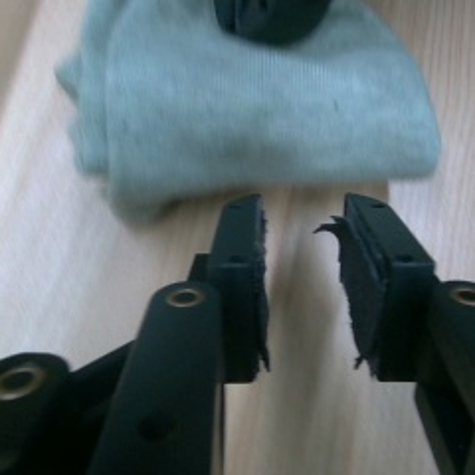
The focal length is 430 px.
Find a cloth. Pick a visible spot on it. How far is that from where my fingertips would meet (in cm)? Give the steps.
Where the fingertips would meet: at (309, 266), depth ≈ 11.4 cm
Cloth: at (216, 113), depth ≈ 10.3 cm
Forward = object depth − fingertip depth = 10.3 − 11.4 = -1.1 cm
Right of the fingertips ≈ -2.3 cm
Down from the fingertips ≈ -3.7 cm
Total distance = √(forward² + right² + down²) = √((-1.1)² + (-2.3)² + (-3.7)²) = 4.5 cm
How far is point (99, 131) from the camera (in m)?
0.108
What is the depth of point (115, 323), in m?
0.116
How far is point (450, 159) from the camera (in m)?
0.131
